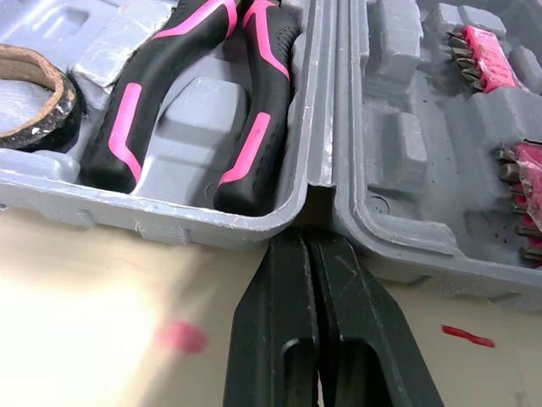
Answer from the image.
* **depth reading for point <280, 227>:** 7.7 cm
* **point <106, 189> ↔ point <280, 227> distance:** 5.1 cm
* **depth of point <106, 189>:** 9.1 cm
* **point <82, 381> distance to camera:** 8.0 cm
